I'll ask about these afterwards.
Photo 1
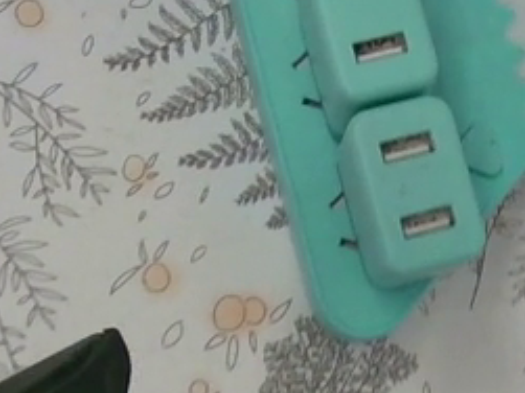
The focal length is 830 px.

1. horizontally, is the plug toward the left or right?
right
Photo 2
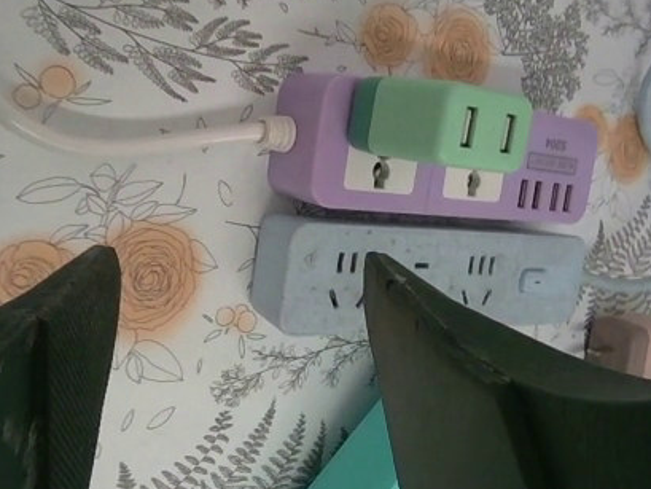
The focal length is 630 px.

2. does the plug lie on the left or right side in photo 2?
right
